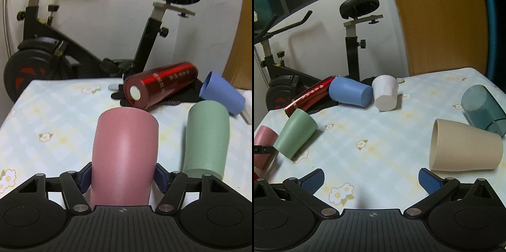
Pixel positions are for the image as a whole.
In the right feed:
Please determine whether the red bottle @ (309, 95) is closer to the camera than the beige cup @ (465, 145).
no
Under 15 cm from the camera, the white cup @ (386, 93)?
no
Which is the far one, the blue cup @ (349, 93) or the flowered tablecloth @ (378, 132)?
the blue cup
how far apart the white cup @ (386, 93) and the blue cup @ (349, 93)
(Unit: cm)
9.4 cm
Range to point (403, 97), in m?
0.354 m
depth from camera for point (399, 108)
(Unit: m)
0.323 m
